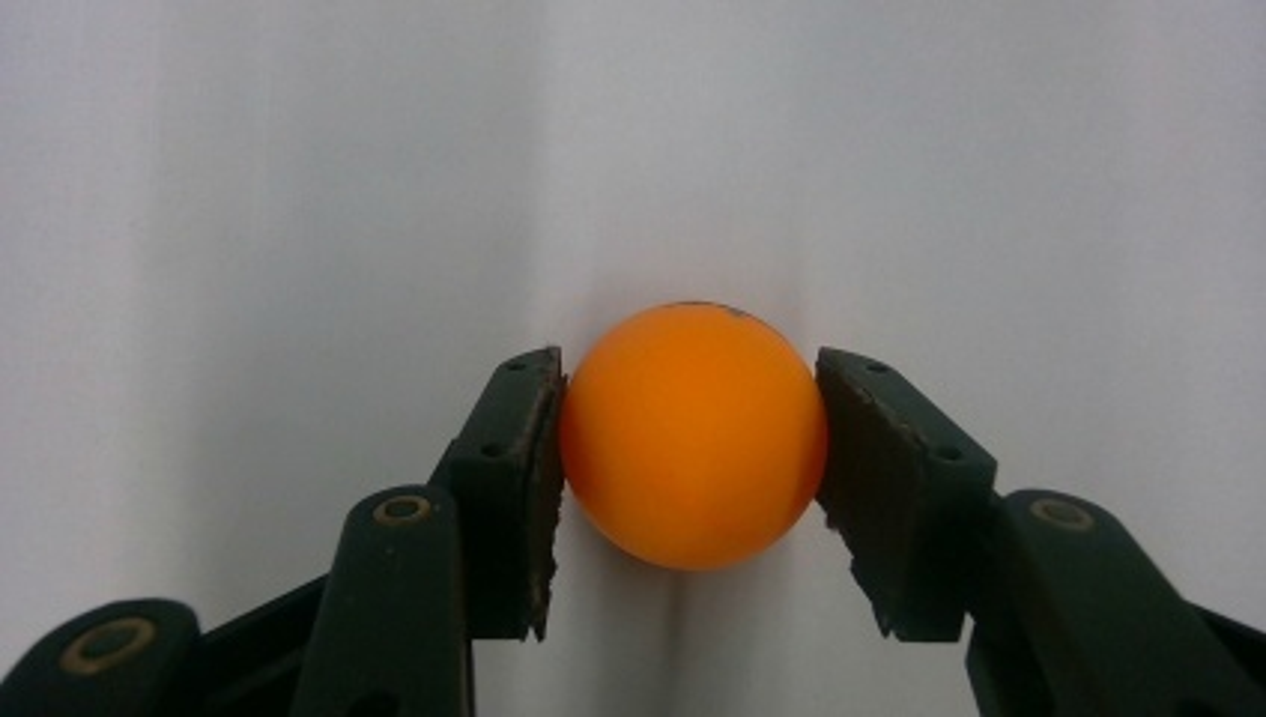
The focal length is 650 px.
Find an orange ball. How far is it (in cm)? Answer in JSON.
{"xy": [691, 431], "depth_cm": 7.5}
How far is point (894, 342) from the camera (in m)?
0.12
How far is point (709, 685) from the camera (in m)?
0.12
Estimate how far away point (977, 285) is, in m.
0.12
